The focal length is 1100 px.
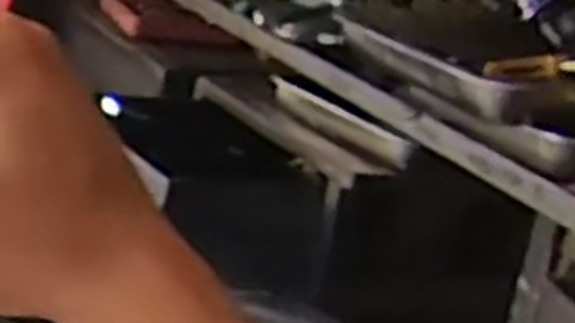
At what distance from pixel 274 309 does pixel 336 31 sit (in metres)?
0.313

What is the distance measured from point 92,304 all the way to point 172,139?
1.232 metres

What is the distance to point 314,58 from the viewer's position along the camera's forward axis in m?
1.183

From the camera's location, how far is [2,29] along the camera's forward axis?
303mm

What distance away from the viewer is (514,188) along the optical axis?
96.5cm

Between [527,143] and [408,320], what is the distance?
2.196ft

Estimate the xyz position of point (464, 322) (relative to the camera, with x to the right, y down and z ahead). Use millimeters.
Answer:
(229, 210, 1487)

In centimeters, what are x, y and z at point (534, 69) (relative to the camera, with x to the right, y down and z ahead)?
(21.6, -8.2, 99.7)

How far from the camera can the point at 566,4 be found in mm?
1166

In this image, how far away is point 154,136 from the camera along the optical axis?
1536 mm

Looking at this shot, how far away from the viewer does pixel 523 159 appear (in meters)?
0.959

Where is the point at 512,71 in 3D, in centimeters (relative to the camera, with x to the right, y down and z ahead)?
(19.6, -8.0, 99.3)

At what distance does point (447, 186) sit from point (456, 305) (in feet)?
0.535

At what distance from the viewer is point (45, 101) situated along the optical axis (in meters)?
0.302

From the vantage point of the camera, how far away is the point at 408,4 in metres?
1.125

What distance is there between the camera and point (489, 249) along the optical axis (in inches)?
55.56

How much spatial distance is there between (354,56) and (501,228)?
37.3 cm
